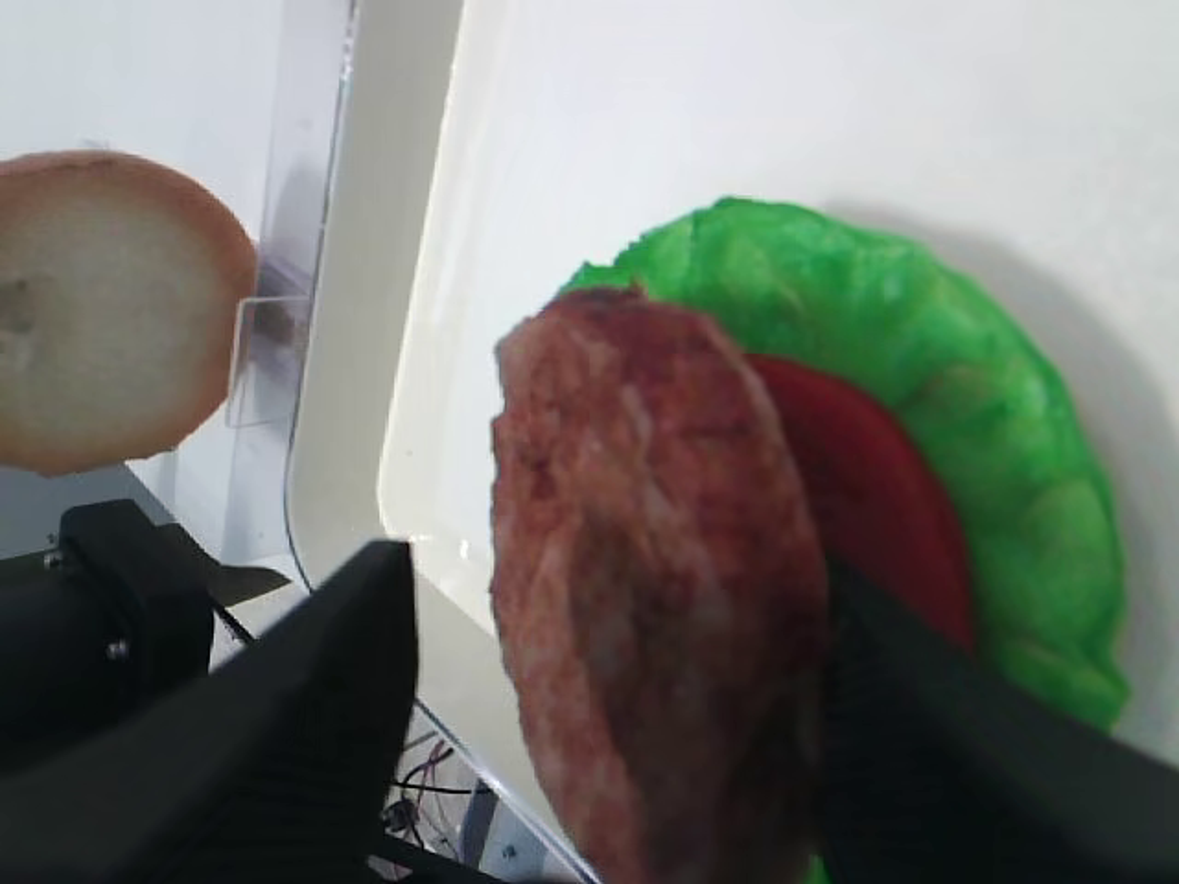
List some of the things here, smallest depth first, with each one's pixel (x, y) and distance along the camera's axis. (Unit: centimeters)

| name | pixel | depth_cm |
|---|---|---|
| green lettuce | [986, 411] | 12.7 |
| red tomato slice | [875, 503] | 13.0 |
| white tray | [1034, 148] | 14.1 |
| bread bun | [124, 280] | 24.9 |
| clear plastic holder | [315, 41] | 26.2 |

